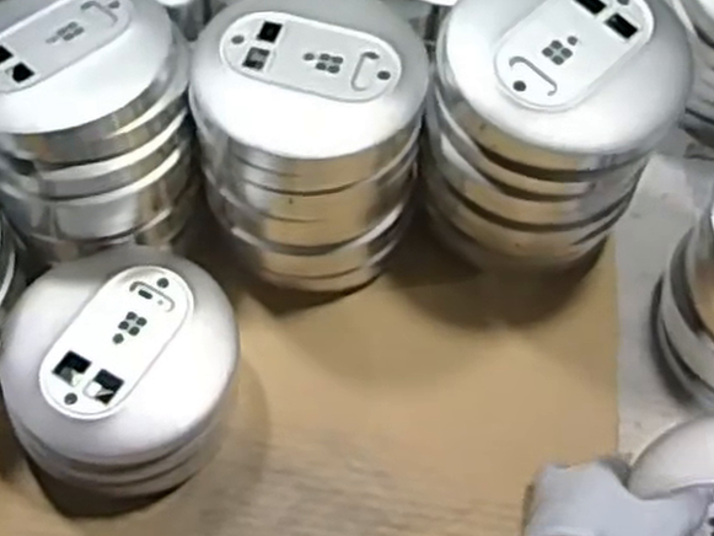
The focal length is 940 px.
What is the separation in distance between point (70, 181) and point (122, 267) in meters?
0.062

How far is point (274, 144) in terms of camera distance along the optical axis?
20.78 inches

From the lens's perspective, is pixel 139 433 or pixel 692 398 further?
pixel 692 398

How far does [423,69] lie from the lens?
0.541m

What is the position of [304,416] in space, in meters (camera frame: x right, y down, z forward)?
(-0.033, 0.093, 0.586)

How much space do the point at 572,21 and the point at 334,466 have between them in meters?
0.295

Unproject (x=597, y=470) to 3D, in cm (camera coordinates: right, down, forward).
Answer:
(13.0, 10.9, 51.4)

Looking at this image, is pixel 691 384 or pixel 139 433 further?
pixel 691 384

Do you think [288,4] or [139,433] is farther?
[288,4]

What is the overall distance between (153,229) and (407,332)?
180 millimetres

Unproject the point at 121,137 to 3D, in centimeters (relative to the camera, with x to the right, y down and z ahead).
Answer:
(-14.0, -7.8, 54.7)

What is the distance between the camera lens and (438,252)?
646mm

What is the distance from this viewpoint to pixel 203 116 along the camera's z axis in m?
0.530

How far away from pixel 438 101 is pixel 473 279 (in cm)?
14.4

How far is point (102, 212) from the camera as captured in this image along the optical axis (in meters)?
0.578

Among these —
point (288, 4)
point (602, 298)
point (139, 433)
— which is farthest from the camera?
point (602, 298)

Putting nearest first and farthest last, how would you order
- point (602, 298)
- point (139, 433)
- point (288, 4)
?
1. point (139, 433)
2. point (288, 4)
3. point (602, 298)

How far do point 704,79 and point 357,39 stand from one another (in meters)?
0.281

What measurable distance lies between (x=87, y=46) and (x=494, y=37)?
0.760 ft

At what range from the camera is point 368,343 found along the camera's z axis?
614 mm

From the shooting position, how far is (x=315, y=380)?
1.962 ft

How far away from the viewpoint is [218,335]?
0.547 metres

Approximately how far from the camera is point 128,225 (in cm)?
59.2
